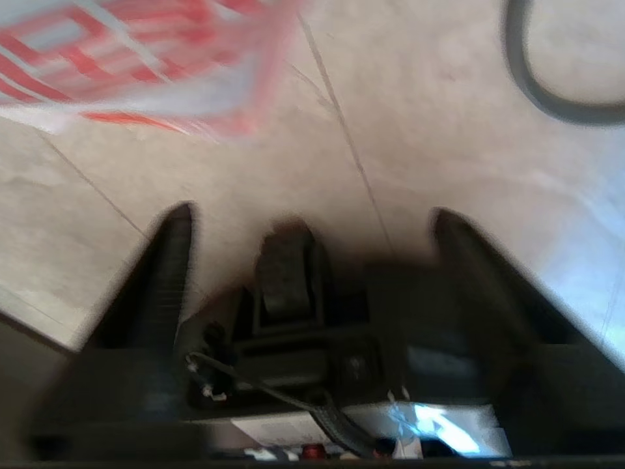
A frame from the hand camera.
Depth reading at the surface at (278, 94)?
=> 16.4 inches.
Depth reading at the surface at (4, 262)?
=> 24.3 inches.
Depth reading at the surface at (2, 170)?
=> 19.3 inches.
